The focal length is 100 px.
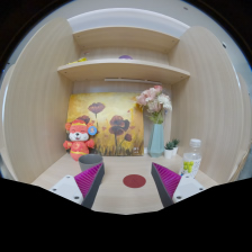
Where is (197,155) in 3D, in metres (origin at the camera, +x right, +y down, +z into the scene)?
(0.222, 0.094, 0.236)

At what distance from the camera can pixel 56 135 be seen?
449 millimetres

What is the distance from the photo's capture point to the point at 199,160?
0.751 ft

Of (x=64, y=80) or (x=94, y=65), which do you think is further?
(x=64, y=80)

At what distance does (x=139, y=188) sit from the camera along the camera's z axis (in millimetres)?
292

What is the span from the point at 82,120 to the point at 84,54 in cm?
56.4

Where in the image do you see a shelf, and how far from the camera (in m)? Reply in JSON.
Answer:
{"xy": [124, 70], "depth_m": 0.481}

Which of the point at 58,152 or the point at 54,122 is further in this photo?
the point at 58,152

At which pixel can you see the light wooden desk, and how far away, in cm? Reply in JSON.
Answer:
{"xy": [118, 171], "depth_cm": 40.9}

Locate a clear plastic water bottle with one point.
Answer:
(193, 157)

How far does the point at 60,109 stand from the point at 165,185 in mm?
603

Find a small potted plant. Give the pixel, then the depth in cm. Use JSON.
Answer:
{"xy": [171, 147], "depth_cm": 53.7}

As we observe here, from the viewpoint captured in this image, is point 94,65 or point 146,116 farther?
point 146,116

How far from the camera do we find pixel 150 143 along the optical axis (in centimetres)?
57.2

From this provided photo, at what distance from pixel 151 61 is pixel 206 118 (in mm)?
579

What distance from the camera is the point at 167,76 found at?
517 mm

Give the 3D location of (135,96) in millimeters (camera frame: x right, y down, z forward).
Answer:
(60, -190, 616)

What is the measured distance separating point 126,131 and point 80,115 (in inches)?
12.21

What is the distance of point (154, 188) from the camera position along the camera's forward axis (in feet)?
0.934

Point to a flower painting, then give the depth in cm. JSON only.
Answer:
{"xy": [107, 126], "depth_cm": 58.1}

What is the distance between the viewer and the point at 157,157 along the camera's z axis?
1.811 ft

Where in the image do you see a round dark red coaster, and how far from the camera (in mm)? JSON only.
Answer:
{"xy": [134, 180], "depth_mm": 337}

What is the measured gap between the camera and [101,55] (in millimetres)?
601
